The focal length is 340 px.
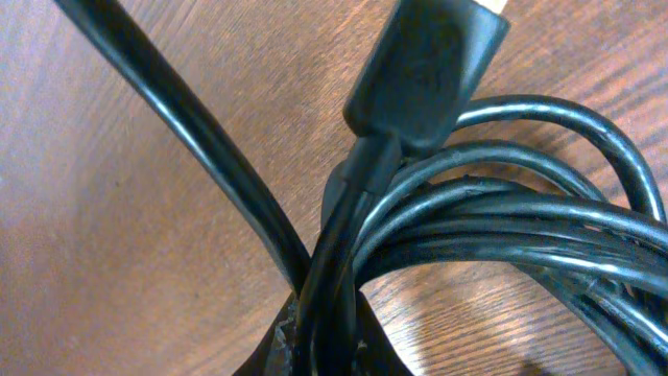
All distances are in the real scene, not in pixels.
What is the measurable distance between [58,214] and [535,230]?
1.119 feet

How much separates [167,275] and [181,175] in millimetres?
66

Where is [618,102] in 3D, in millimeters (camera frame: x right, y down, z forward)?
(77, -23, 91)

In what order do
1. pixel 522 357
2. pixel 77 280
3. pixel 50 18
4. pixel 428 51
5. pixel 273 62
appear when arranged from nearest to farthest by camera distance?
pixel 428 51
pixel 522 357
pixel 273 62
pixel 50 18
pixel 77 280

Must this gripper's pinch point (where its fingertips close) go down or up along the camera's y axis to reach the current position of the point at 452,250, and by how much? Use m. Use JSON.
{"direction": "up", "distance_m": 0.018}

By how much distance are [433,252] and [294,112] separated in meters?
0.088

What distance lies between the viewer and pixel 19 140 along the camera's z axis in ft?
0.984

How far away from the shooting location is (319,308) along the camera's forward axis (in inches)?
2.79

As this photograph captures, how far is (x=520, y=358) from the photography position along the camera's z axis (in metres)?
0.112

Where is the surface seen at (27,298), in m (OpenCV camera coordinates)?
(-0.311, 0.111, 0.340)

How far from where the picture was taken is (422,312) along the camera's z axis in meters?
0.128

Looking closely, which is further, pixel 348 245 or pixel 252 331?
pixel 252 331

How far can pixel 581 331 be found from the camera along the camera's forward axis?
103mm

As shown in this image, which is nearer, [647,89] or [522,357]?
[647,89]

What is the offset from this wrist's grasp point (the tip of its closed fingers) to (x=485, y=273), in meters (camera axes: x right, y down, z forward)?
(0.052, -0.005, 0.019)

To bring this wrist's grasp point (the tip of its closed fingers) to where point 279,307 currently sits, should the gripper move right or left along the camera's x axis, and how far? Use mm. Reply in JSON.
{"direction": "left", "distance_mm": 26}

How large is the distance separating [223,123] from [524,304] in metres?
0.148

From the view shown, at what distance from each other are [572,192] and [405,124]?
6.2 centimetres

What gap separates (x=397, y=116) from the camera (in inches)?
2.59

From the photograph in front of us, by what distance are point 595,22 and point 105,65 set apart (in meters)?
0.253

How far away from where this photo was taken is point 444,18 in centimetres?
6.2

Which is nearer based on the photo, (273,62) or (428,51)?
(428,51)

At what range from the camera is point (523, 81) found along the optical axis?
102mm

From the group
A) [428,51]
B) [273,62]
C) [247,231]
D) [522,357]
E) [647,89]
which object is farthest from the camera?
[247,231]

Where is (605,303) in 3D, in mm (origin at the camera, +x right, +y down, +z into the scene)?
(68, 29, 84)

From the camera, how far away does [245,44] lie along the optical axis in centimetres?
15.5

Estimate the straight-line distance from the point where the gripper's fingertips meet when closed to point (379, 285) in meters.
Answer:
0.045
